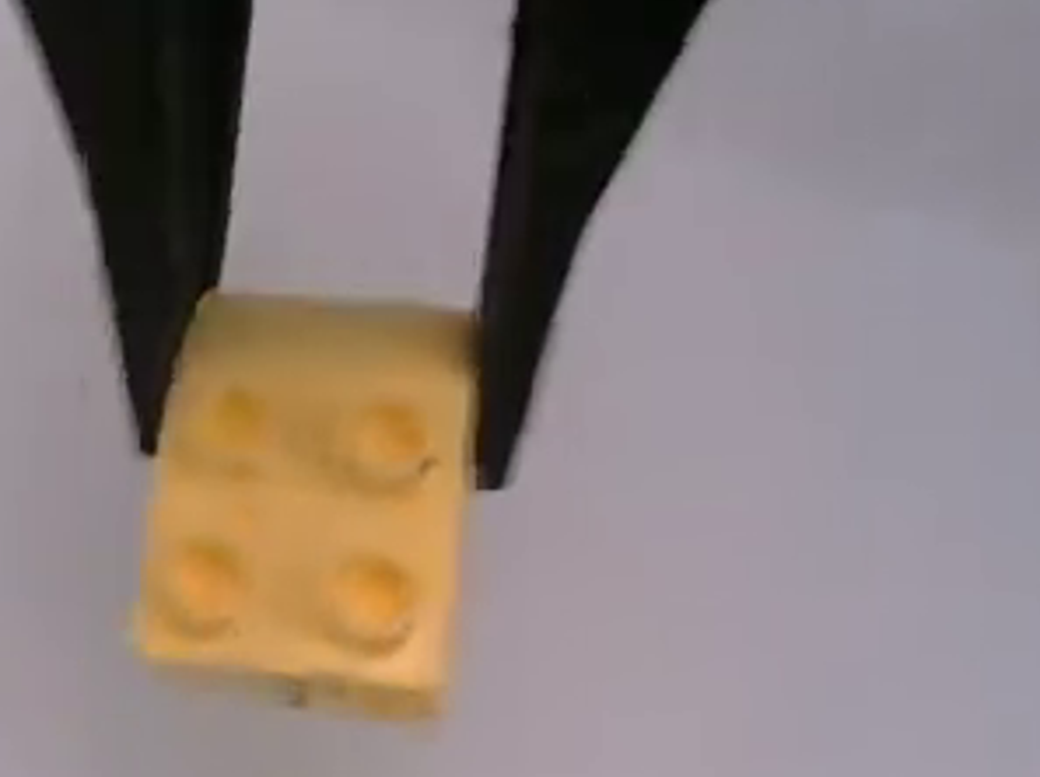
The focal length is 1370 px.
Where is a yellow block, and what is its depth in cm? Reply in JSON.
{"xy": [313, 467], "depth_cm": 14.2}
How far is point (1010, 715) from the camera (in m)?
0.319
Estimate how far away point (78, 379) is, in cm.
34.6
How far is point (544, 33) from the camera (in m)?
0.123
